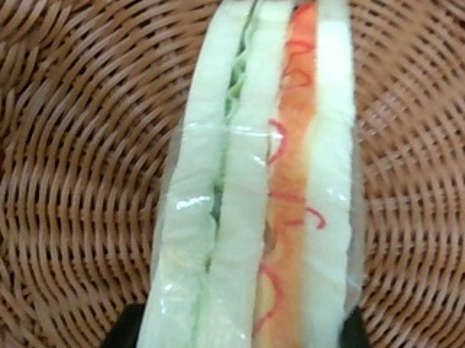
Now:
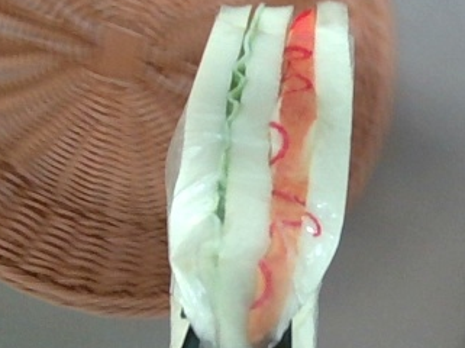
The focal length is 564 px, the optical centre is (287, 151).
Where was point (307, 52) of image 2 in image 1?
moved
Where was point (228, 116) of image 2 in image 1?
moved
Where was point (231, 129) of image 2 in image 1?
moved
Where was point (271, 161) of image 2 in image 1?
moved
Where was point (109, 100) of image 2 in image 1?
hidden
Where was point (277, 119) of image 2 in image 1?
moved
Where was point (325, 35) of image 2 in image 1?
moved
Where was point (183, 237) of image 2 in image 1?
moved
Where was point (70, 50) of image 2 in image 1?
hidden
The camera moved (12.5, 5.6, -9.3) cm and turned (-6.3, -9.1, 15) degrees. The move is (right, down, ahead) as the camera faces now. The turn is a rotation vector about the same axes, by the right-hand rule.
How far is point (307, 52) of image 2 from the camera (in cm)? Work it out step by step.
Match in image 1: it moved, so can't triangulate
Depth ≈ 17.7 cm
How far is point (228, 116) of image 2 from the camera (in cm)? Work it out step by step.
Match in image 1: it moved, so can't triangulate
Depth ≈ 16.3 cm
